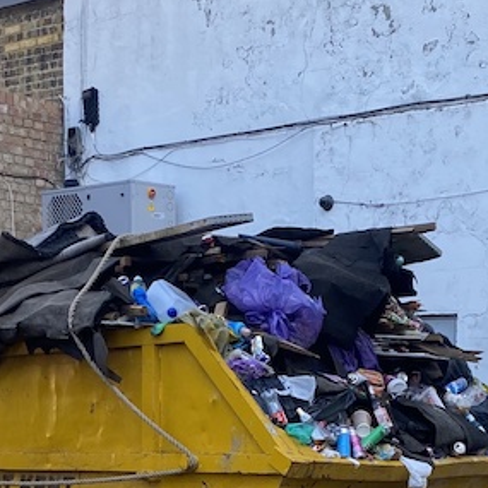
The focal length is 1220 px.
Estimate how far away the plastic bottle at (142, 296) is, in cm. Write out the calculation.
Edge pixels: (134, 276), (150, 321)
Actual span ≈ 20.7 cm
Span in the image = sqrt((150 - 134)^2 + (321 - 276)^2) = 48 px
Depth = focal length * actual span / span in the image = 1220 * 20.7 / 48 = 526.1 cm
